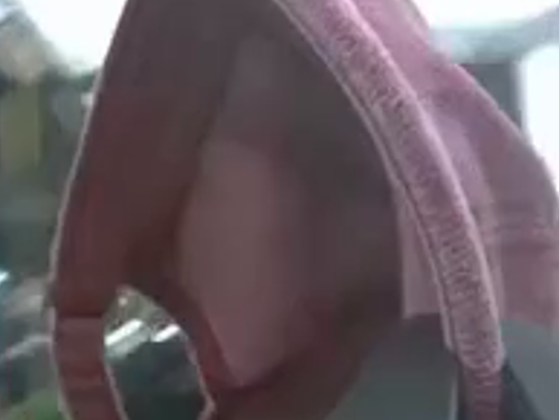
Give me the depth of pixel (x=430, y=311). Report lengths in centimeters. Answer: 10.6 cm
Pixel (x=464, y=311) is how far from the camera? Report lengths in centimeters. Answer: 9.2 cm
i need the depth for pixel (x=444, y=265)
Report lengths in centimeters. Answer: 9.2 cm
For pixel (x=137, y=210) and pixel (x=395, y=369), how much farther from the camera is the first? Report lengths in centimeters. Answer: 6.9 cm
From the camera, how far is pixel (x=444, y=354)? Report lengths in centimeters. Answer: 9.2 cm
